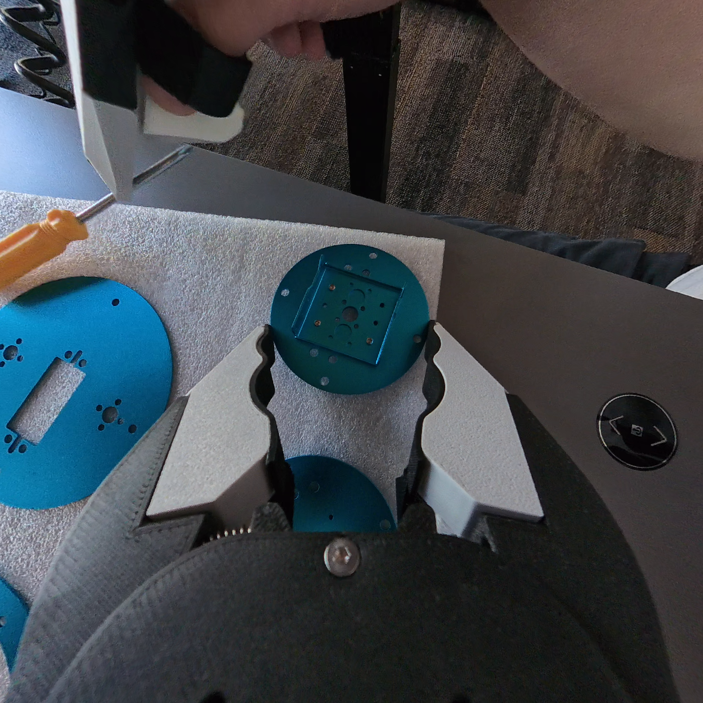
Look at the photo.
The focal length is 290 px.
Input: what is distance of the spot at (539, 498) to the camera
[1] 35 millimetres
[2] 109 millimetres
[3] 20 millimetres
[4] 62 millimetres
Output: 4
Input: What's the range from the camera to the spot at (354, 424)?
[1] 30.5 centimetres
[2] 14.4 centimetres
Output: 2
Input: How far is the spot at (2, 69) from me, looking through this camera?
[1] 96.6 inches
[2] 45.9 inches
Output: 2
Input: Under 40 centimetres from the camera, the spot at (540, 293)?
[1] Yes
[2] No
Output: 1
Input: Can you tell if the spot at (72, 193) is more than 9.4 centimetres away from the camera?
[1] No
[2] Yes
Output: 2
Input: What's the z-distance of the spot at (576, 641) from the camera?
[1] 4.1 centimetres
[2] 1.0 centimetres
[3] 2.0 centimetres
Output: 1
